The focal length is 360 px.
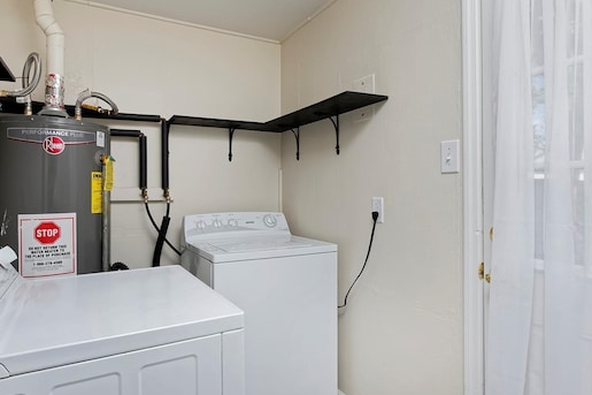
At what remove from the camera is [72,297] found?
116 centimetres

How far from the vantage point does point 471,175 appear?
1.37 metres

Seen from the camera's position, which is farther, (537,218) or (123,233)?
(123,233)

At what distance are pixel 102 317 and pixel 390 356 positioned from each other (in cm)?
133

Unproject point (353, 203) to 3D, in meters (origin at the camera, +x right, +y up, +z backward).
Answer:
(0.31, -0.03, -1.97)

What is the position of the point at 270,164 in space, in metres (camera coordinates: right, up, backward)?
(-0.19, 0.25, -2.67)

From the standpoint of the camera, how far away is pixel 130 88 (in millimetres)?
2185

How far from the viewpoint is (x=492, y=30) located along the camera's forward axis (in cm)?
131

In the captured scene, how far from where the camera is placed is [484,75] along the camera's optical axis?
1336mm

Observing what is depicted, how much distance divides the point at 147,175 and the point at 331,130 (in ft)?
3.88

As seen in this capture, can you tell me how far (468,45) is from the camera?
1.37 m

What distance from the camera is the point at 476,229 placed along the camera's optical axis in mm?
1365

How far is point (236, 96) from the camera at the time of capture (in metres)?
2.55

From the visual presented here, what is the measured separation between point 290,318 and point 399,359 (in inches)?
21.6

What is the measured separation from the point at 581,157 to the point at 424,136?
1.93 feet

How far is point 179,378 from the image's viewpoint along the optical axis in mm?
920

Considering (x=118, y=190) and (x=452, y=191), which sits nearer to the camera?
(x=452, y=191)

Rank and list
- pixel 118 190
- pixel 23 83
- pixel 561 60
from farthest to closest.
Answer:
pixel 118 190
pixel 23 83
pixel 561 60

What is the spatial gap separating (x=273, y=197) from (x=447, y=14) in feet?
5.36

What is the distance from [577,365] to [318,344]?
1140mm

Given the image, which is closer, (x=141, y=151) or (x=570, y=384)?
(x=570, y=384)

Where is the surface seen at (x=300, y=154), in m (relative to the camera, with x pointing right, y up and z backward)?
(0.03, 0.30, -2.47)

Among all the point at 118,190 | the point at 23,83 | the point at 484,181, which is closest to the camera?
the point at 484,181
